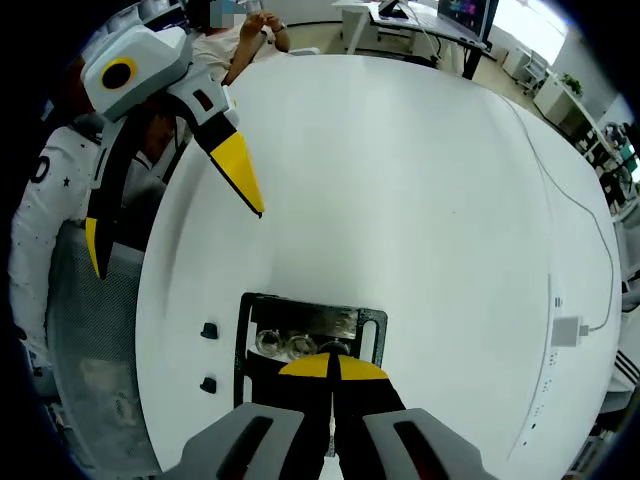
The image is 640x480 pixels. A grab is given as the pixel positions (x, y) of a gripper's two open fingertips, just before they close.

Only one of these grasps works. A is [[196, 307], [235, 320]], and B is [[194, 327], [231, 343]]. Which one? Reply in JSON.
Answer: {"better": "B", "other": "misses"}

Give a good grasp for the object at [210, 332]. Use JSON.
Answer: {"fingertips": [[200, 345], [223, 314]]}

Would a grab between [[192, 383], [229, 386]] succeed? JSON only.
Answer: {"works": true}

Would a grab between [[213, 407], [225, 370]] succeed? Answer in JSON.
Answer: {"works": false, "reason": "slips"}

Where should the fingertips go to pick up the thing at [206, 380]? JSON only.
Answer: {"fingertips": [[194, 390], [227, 377]]}

